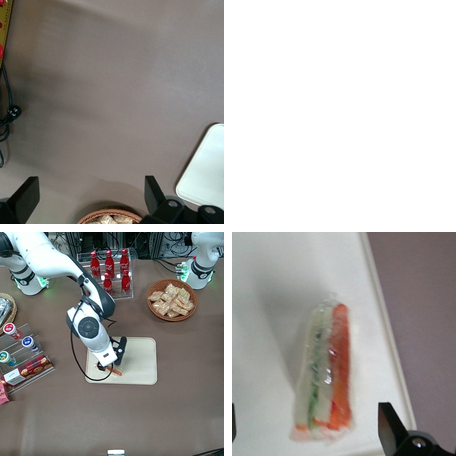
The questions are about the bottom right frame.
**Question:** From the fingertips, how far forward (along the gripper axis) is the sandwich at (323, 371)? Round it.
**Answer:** 9 cm

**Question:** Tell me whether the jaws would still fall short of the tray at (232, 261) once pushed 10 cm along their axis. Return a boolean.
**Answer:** true

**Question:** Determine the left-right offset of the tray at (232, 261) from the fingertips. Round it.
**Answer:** left: 11 cm

